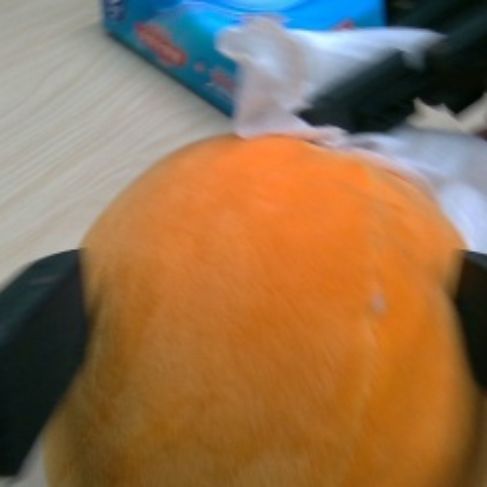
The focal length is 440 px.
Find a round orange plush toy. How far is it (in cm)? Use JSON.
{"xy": [274, 374], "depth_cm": 7.5}
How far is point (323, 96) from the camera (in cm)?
13.6
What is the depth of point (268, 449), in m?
0.072
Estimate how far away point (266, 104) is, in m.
0.137
